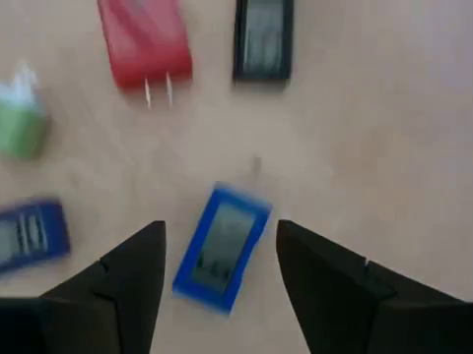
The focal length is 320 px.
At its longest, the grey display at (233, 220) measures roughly 4.6 centimeters.
